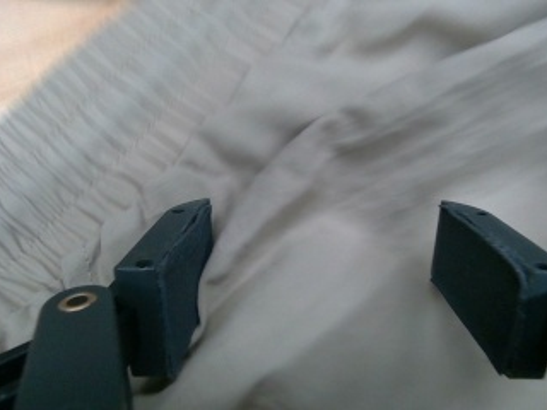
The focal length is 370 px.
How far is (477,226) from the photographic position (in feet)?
0.275

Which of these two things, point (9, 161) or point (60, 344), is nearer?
point (60, 344)

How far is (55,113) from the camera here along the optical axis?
0.115 meters

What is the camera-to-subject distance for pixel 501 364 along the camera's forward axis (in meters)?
0.072

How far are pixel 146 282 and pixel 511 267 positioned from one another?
7.0cm

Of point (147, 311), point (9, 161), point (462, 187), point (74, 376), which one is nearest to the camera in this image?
point (74, 376)

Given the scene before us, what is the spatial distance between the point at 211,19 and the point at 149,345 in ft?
0.377

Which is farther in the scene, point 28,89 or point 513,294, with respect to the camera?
point 28,89

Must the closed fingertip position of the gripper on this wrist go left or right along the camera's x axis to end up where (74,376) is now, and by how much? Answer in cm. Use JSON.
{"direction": "left", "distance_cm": 4.2}

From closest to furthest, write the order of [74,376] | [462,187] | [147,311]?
[74,376] < [147,311] < [462,187]

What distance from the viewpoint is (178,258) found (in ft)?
0.262

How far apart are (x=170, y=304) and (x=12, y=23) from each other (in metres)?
0.131

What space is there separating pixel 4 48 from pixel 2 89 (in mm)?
17

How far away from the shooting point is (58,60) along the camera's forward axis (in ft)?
0.443

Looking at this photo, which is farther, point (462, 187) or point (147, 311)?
point (462, 187)

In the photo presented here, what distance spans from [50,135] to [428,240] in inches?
4.63

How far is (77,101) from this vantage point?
117 millimetres

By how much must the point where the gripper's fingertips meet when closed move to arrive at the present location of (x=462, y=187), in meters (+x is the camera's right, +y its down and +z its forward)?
(0.052, -0.014, 0.015)

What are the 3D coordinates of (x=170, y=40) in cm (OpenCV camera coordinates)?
(-3.6, -5.8, 13.1)

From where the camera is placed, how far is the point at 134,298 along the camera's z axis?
7.2 centimetres

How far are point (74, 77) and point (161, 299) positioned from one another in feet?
0.333

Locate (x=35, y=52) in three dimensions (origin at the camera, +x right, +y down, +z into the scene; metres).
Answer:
(-0.085, -0.055, 0.136)

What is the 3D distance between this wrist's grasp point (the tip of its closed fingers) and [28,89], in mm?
111

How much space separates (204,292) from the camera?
0.099 m

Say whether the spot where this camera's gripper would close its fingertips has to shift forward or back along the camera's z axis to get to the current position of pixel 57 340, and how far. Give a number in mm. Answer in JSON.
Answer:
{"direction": "back", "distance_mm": 55}

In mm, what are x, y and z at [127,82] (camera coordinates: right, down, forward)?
(-47, -40, 122)

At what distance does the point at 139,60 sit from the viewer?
0.126m
